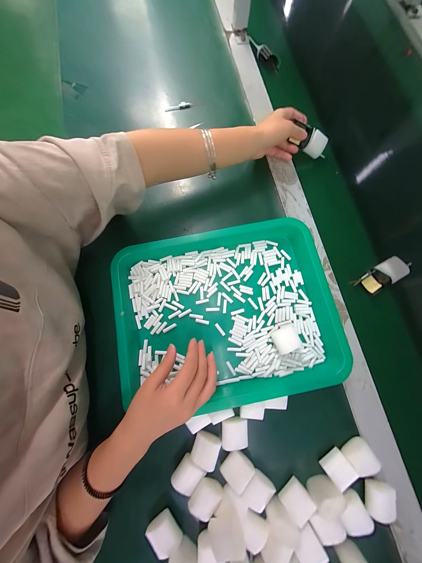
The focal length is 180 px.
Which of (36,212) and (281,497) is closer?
(36,212)

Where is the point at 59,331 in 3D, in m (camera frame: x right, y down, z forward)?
(-0.183, 0.060, 0.219)

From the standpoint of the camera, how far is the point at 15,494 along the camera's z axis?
14.5 cm

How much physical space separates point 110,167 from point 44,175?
0.066m

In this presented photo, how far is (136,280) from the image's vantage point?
0.990ft

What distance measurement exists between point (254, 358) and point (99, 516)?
0.278 m

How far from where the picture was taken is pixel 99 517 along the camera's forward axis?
0.231 m

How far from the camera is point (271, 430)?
290 mm

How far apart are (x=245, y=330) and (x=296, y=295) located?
0.103 m

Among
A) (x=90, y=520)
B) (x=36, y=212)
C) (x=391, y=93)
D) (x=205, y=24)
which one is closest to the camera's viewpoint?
(x=36, y=212)

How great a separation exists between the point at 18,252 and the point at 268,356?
0.336 m

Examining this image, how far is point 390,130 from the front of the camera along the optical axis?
62.9cm

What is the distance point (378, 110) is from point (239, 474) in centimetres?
106.2

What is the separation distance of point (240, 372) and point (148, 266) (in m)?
0.230

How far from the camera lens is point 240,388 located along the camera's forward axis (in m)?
0.263

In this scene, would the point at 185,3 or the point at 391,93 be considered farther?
the point at 391,93

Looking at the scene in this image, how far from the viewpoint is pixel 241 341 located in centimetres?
28.9

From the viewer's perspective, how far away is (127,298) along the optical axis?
0.296 meters

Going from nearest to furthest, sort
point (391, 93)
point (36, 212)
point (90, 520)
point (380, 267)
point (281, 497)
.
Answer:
1. point (36, 212)
2. point (90, 520)
3. point (281, 497)
4. point (380, 267)
5. point (391, 93)

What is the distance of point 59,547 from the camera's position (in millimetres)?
195

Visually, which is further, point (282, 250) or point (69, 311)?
point (282, 250)

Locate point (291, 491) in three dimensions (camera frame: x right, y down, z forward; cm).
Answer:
(11.1, 28.9, 25.1)

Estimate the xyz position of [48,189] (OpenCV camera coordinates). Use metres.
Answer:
(-0.164, -0.094, 0.185)
